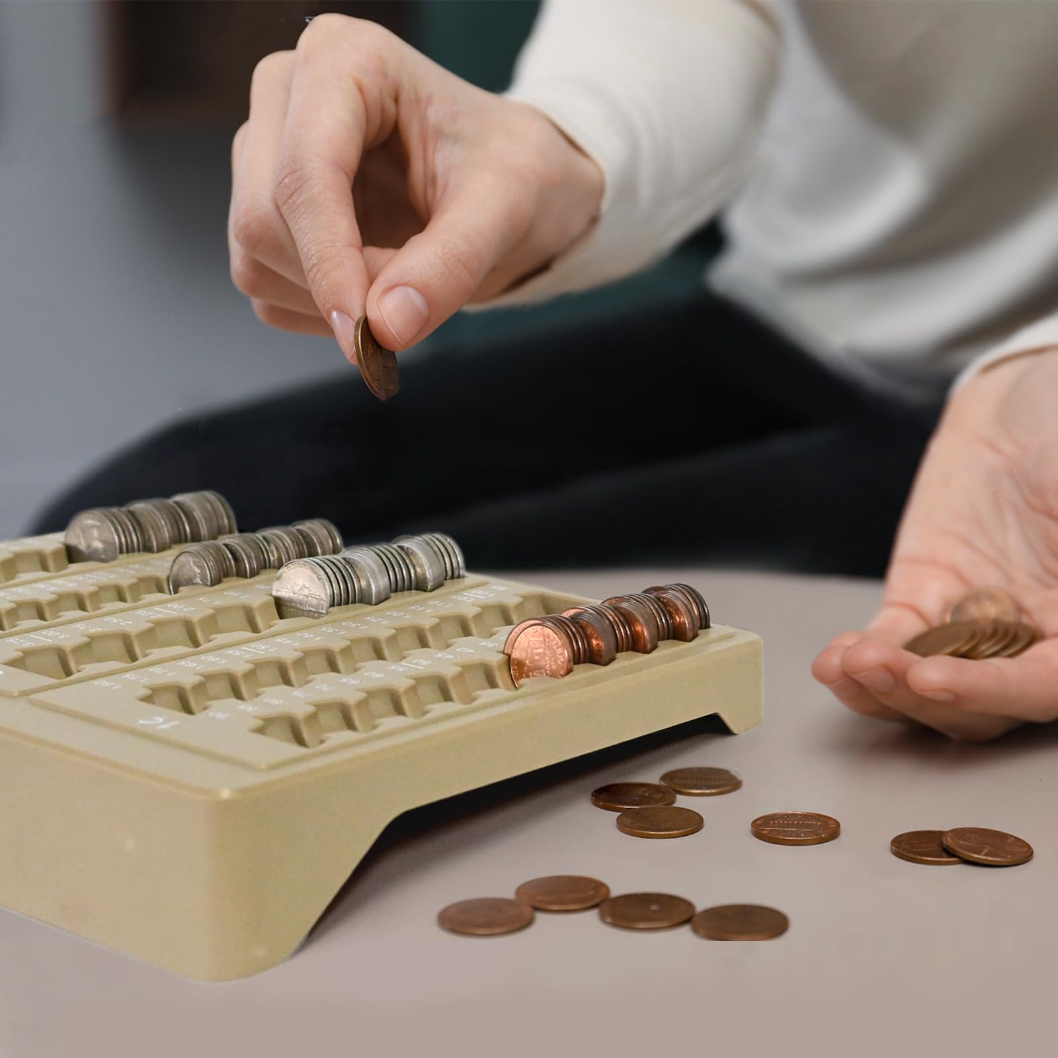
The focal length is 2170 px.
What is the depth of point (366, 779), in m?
0.452
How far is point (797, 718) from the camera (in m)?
0.576
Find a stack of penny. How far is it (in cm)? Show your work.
Position in the image: (606, 631)
Edges: (508, 656), (705, 603)
Apparent size = √((705 − 508)² + (656 − 603)²) = 204 px
Real size ≈ 4.9 cm
Distance = focal length × real size ÷ apparent size = 2170 × 4.9 ÷ 204 = 52.1 cm
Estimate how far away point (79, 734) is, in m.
0.456
